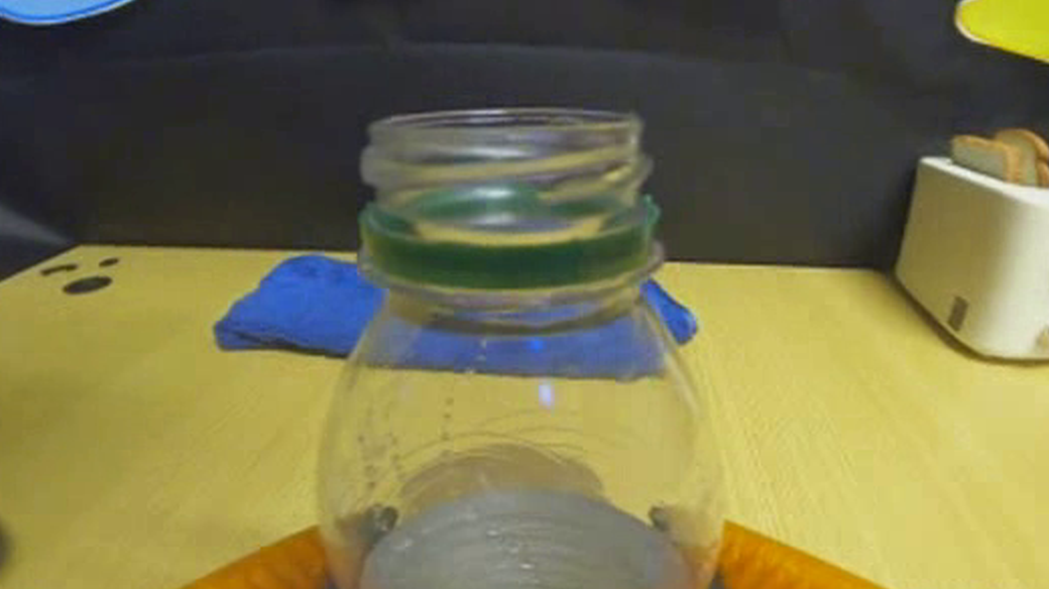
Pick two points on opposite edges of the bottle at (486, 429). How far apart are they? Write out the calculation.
Physical size ~ 5.7 cm
Opposite edges: (324, 437), (705, 419)
Size in the image = sqrt((705 - 324)**2 + (437 - 419)**2) = 381 px
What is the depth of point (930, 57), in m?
0.51
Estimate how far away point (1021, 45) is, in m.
0.48
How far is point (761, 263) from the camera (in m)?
0.67
